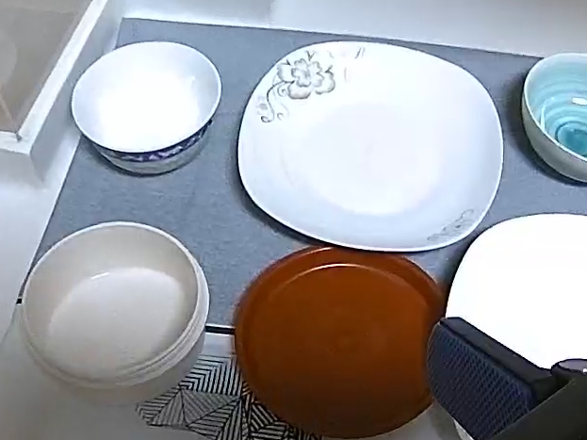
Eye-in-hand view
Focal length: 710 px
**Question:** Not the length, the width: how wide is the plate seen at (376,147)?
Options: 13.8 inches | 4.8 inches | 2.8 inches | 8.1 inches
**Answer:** 8.1 inches

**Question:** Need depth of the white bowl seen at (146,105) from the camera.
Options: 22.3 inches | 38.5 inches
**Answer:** 22.3 inches

